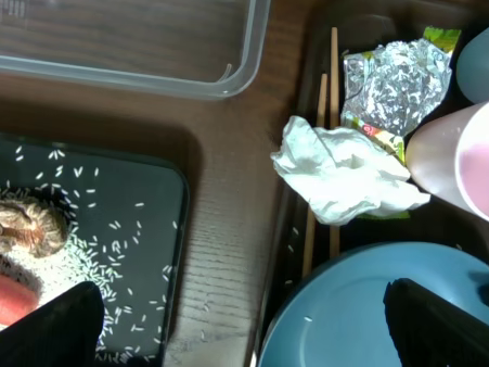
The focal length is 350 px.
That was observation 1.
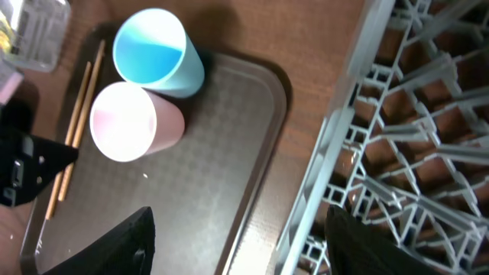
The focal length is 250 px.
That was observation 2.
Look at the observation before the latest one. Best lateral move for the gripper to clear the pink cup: left.
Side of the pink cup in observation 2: left.
